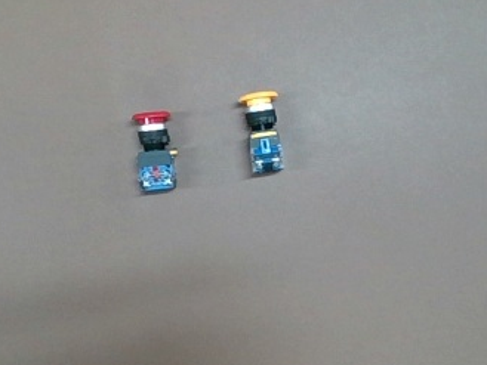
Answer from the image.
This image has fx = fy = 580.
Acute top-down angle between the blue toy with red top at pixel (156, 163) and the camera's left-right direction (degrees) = 85
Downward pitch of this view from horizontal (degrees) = 89
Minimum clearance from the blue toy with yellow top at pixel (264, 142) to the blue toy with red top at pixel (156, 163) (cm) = 7.1
